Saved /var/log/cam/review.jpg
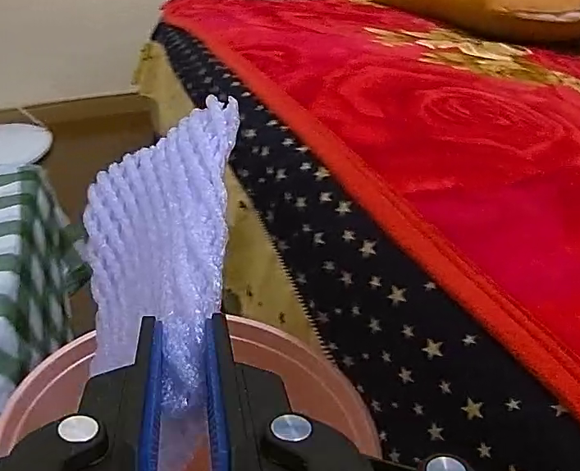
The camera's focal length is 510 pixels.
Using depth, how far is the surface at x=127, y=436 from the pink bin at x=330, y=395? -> About 0.293 m, straight-line.
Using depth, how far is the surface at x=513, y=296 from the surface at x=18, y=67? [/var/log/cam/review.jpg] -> approx 1.570 m
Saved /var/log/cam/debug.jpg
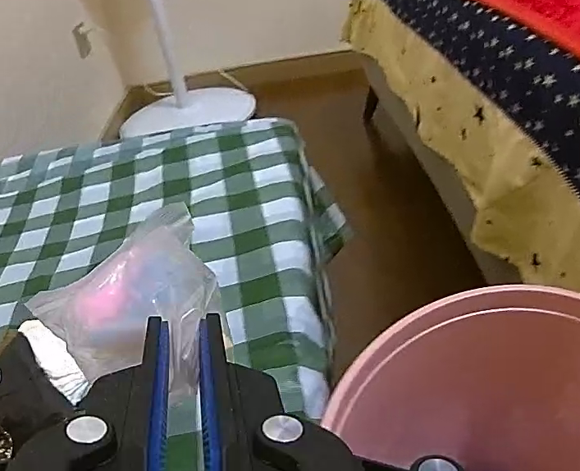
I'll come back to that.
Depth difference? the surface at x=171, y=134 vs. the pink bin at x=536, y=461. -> It's 0.183 m deeper.
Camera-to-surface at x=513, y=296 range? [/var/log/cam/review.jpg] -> It's 0.230 m away.
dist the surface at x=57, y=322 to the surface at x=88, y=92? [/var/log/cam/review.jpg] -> About 1.235 m.
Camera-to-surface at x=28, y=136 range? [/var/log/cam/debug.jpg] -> Around 0.870 m.
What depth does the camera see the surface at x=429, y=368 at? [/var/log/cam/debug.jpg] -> Its depth is about 0.334 m.
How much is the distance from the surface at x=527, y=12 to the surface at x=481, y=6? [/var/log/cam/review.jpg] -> About 0.078 m apart.
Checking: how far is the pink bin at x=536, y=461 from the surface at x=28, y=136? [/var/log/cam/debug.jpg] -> Looks like 0.960 m.
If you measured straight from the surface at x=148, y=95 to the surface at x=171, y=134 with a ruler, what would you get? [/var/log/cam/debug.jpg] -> Straight line: 1.054 m.
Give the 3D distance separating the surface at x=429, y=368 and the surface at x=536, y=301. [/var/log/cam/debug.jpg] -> ~0.088 m
